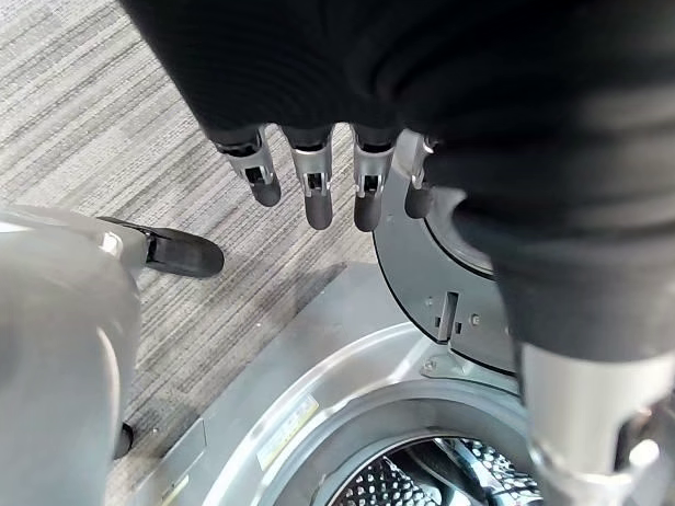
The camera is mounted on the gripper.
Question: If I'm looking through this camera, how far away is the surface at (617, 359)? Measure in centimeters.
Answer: 6.3 cm

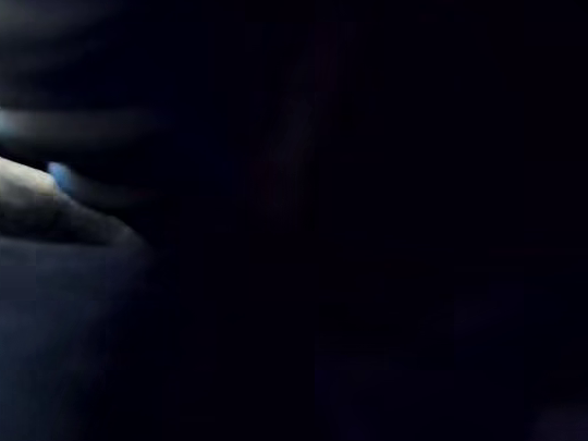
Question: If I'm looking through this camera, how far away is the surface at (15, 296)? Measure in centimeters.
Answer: 7.1 cm

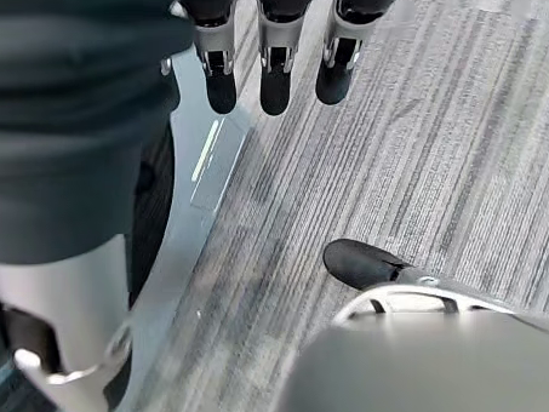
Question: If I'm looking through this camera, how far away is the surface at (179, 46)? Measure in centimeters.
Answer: 6.7 cm

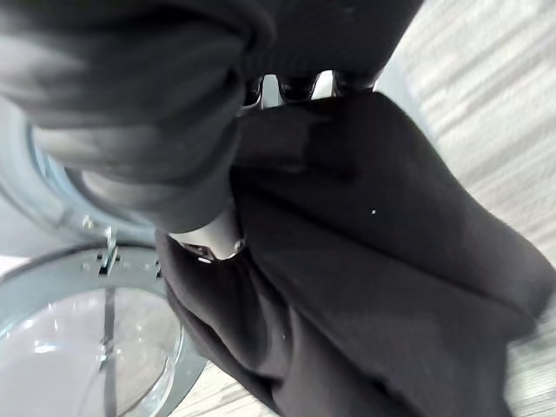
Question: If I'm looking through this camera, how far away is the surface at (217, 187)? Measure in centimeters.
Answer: 10.0 cm

